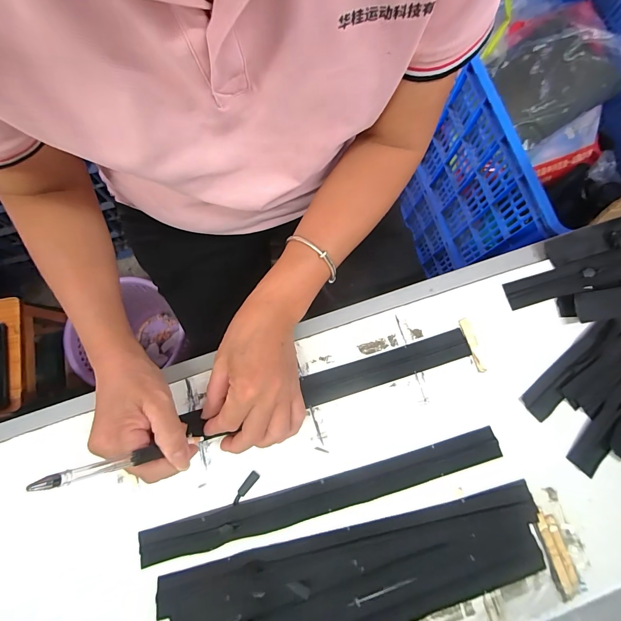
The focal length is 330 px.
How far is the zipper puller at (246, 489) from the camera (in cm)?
31.3
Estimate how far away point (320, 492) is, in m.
0.309
